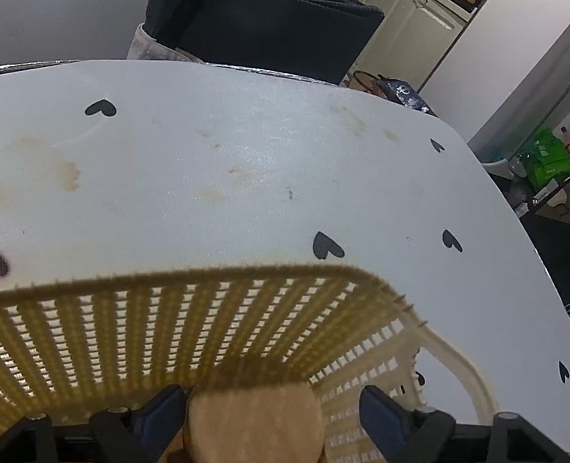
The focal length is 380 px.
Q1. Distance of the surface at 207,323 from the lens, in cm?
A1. 14.1 centimetres

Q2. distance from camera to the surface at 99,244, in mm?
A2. 212 millimetres

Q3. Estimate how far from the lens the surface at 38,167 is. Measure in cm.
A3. 22.9 centimetres

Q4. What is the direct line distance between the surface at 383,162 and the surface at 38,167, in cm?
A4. 33.0 centimetres

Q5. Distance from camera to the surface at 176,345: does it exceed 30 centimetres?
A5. no

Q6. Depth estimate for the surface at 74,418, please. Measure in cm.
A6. 14.3 centimetres

